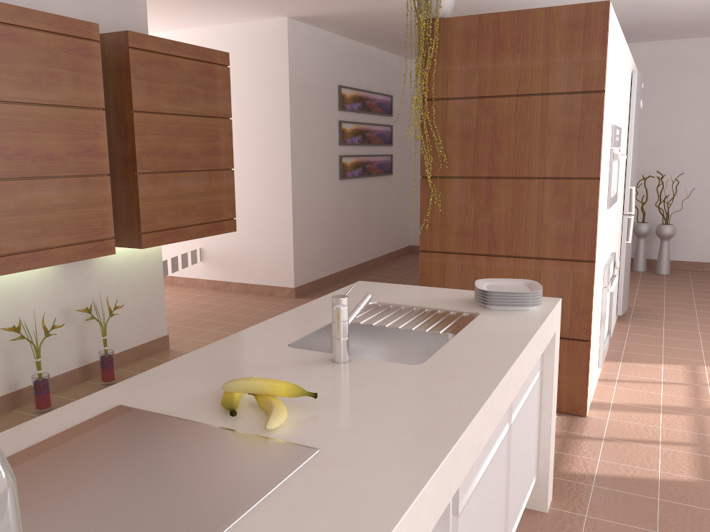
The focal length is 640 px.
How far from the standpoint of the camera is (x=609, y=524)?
7.56 ft

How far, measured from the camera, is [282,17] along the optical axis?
552 cm

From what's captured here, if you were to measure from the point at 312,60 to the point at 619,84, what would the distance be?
306 centimetres

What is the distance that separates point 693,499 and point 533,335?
121 cm

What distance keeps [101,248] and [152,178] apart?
1.77 feet

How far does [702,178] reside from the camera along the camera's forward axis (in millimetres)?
6958

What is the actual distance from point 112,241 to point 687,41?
6.34 meters

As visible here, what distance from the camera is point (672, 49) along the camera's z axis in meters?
6.88

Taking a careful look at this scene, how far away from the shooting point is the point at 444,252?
343 centimetres

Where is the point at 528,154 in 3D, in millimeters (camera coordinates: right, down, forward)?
(853, -550, 3143)

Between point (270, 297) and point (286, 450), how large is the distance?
16.1ft

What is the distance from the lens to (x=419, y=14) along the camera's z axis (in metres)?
3.22

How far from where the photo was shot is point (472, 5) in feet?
16.9

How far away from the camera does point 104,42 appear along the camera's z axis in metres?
3.52

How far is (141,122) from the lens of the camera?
3.57m

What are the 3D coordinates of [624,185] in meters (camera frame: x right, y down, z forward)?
(2.06, -0.62, 4.87)

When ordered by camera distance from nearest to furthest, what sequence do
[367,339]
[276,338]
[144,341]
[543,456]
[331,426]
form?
[331,426] → [276,338] → [367,339] → [543,456] → [144,341]

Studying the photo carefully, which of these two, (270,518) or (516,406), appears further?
(516,406)

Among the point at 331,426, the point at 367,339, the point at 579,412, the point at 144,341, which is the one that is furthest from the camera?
the point at 144,341

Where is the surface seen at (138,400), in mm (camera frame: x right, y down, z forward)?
(-475, 296, 1398)

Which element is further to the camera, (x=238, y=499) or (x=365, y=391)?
(x=365, y=391)

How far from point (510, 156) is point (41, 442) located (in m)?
2.57

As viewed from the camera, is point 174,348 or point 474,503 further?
point 174,348
